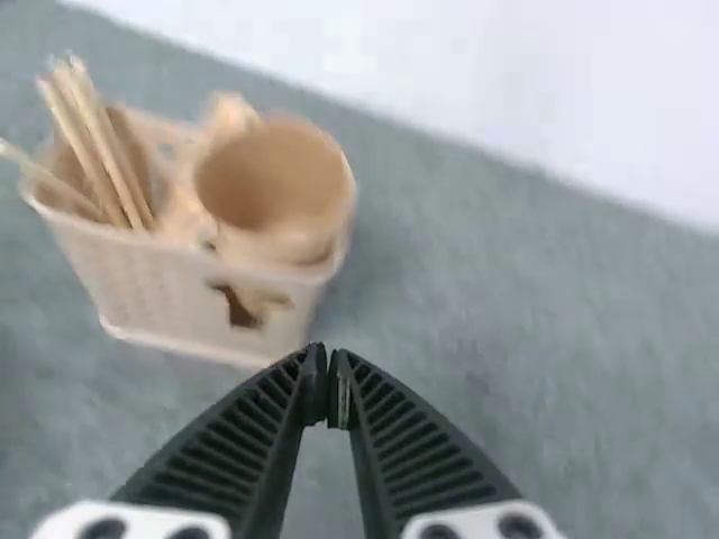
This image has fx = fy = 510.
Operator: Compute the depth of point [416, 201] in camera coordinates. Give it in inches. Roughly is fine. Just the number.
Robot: 19
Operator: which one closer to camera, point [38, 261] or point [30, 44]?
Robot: point [38, 261]
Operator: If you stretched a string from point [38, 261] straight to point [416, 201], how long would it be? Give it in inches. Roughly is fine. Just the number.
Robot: 12
